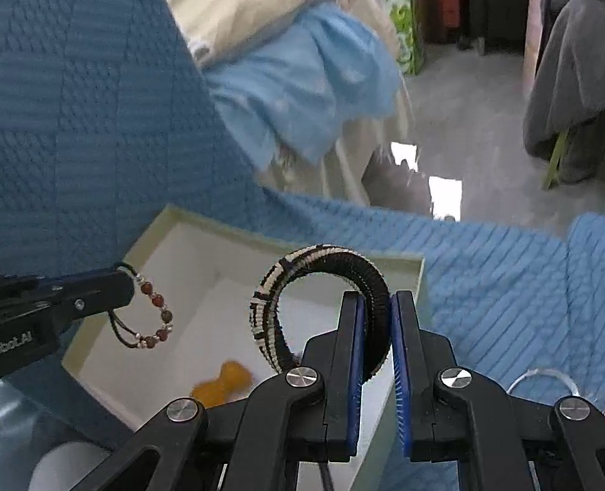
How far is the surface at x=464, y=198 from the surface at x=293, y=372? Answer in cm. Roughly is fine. 94 centimetres
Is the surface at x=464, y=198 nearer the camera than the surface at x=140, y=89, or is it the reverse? the surface at x=140, y=89
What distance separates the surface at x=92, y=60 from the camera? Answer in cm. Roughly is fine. 26 centimetres
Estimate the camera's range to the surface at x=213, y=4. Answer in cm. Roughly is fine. 41 centimetres
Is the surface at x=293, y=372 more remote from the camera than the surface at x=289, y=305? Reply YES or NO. NO
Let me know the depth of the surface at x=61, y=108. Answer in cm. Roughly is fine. 25 centimetres
